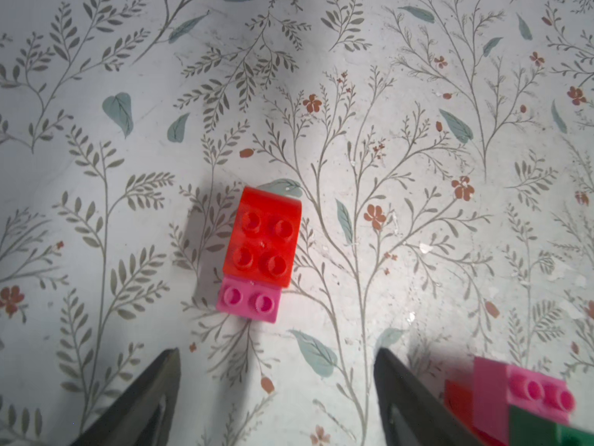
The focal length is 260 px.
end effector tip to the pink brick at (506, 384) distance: 119mm.
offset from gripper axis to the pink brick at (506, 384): Right: 112mm, down: 37mm.
